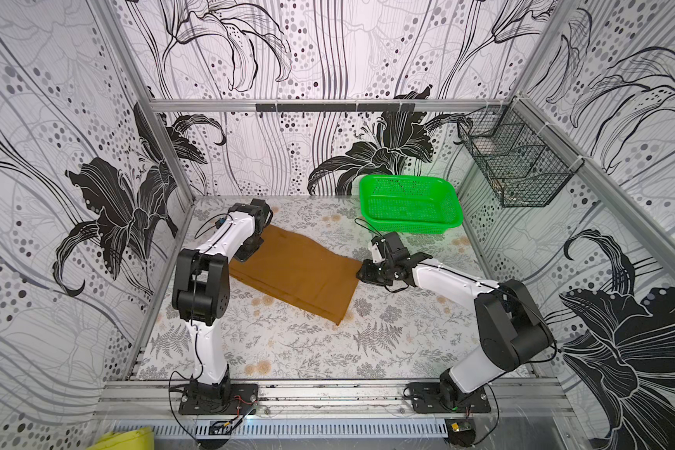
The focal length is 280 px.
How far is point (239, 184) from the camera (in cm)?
121.9
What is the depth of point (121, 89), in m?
0.82
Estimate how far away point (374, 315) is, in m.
0.90
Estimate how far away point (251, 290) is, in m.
0.96
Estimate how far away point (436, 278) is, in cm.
58.0
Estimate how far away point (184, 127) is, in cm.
101.8
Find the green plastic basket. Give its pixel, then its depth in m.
(391, 204), 1.211 m
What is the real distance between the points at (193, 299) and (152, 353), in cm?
46.2
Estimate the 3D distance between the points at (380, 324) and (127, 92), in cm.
104.5
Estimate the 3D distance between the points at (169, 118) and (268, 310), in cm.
73.9
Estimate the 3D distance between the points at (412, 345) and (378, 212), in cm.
53.0
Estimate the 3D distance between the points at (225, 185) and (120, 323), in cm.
63.5
